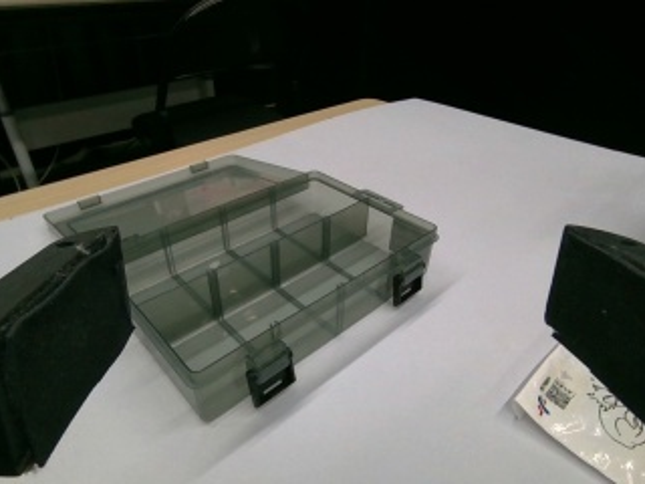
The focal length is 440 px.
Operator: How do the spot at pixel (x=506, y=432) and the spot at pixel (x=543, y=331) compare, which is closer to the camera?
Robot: the spot at pixel (x=506, y=432)
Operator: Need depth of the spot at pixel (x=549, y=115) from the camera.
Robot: approx. 887 mm
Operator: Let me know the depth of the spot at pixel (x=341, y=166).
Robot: approx. 491 mm
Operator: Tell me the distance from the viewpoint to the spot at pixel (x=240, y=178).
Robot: approx. 446 mm
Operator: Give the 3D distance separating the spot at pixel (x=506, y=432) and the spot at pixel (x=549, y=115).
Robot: approx. 831 mm
